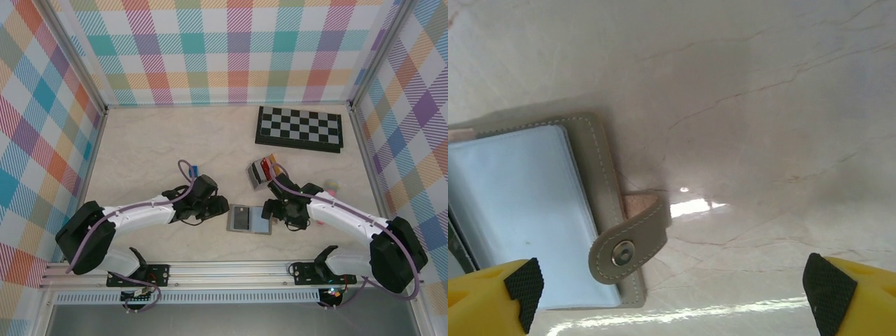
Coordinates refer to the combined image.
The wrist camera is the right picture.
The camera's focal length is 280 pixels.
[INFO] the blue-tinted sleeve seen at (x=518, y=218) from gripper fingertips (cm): 8.9
